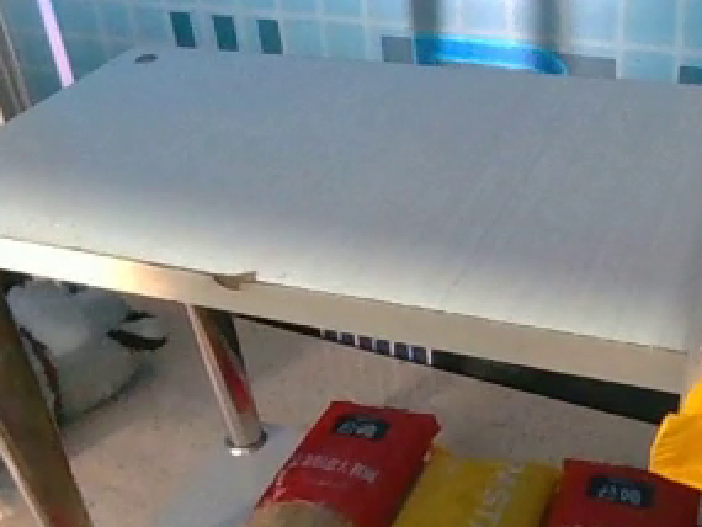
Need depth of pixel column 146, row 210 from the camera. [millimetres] Pixel column 146, row 210 sits about 389 mm away.
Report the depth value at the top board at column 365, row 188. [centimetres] Around 38.1 cm.
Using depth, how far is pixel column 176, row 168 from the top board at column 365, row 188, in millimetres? Straight line: 89 mm.
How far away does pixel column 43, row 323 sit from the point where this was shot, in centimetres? The depth is 80.0 cm.
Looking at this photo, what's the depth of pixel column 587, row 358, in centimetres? About 28.8 cm from the camera.
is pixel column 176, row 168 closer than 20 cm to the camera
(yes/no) no
